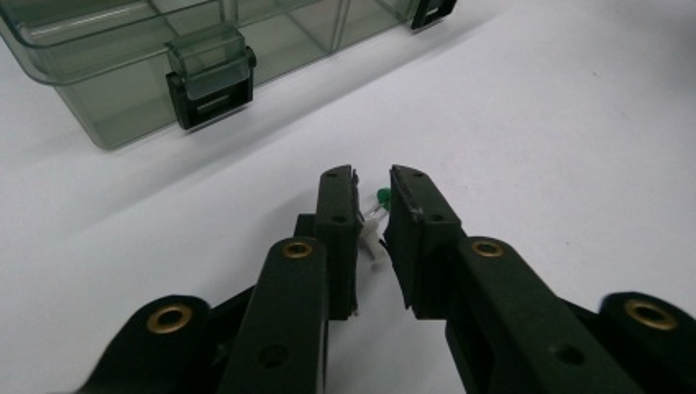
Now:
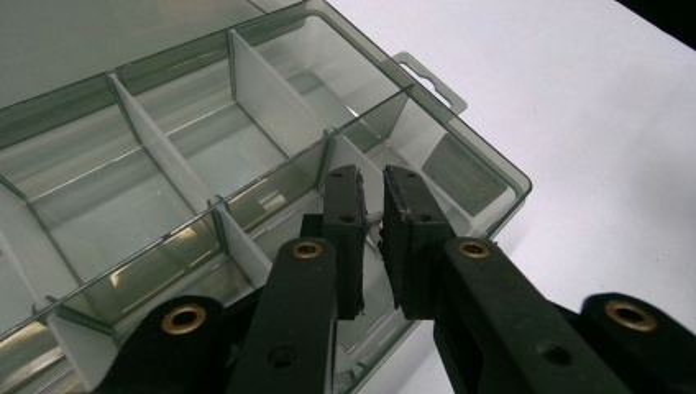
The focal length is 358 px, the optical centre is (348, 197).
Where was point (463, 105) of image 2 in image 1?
out of view
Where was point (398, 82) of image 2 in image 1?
out of view
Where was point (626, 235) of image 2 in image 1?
[596, 29]
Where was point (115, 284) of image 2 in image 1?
out of view
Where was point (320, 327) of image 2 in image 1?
on the gripper
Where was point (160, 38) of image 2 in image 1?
out of view
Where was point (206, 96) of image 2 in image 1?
out of view
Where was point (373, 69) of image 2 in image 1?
out of view
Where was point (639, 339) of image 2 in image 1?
on the gripper
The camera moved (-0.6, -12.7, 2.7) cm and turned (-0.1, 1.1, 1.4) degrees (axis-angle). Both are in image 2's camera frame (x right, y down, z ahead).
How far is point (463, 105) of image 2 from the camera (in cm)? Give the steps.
Same point in image 1: out of view, so can't triangulate
Estimated depth ≈ 16.3 cm
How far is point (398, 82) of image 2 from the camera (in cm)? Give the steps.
Same point in image 1: out of view, so can't triangulate
Estimated depth ≈ 15.8 cm
